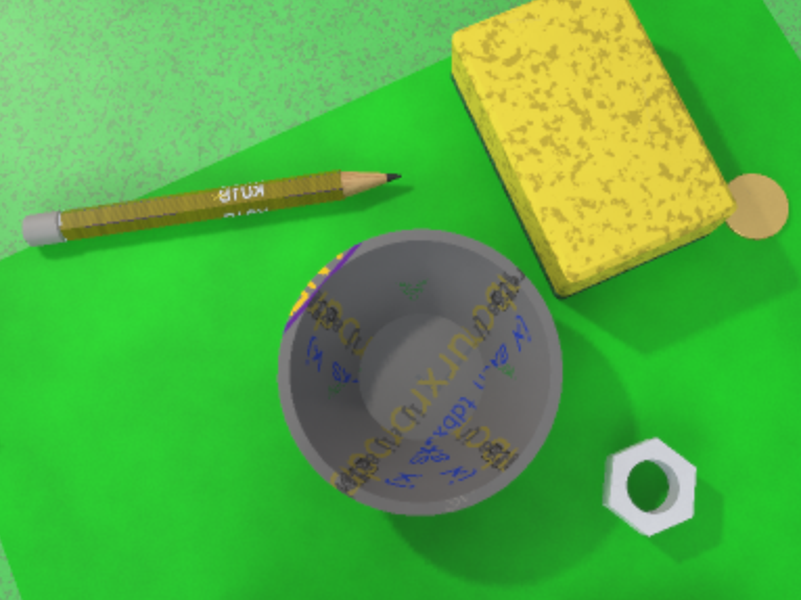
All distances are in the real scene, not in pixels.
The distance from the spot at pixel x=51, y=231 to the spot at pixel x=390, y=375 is 12.2cm.
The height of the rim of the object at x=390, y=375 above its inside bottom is 2.8cm.
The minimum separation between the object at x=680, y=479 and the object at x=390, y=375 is 3.0cm.
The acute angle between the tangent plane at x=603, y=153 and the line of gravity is 90°.
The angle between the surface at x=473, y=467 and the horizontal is 58°.
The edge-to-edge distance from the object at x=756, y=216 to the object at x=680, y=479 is 7.7cm.
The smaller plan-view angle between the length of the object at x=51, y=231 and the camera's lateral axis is 8°.
